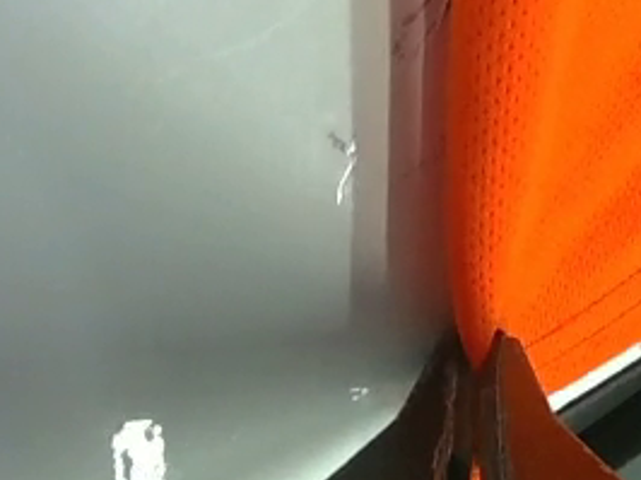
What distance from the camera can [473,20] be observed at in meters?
0.107

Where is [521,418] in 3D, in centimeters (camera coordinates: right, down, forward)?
(2.3, 2.0, 10.5)

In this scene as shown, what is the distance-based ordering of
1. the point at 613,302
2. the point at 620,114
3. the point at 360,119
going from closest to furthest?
the point at 360,119 → the point at 620,114 → the point at 613,302

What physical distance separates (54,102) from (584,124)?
74 millimetres

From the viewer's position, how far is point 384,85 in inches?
4.35

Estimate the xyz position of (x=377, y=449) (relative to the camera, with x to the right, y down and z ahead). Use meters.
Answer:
(0.006, 0.022, 0.098)

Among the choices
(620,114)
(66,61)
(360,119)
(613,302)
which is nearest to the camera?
(66,61)

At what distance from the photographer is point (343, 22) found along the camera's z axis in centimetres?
10.2

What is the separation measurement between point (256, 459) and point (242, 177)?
47 millimetres

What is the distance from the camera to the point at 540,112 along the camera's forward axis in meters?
0.116

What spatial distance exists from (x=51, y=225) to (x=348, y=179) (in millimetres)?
35

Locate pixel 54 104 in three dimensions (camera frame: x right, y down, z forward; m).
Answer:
(-0.023, -0.012, 0.089)

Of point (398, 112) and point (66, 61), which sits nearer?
point (66, 61)

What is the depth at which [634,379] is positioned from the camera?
217 millimetres

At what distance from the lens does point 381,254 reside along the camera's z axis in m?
0.127

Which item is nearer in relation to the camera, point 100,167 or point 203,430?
point 100,167

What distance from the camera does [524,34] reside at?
108mm

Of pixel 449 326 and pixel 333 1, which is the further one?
pixel 449 326

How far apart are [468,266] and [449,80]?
0.028 metres

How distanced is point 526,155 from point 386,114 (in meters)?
0.020

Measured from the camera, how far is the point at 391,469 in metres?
0.092

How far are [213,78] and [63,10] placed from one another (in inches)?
0.66

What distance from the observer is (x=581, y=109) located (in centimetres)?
12.8
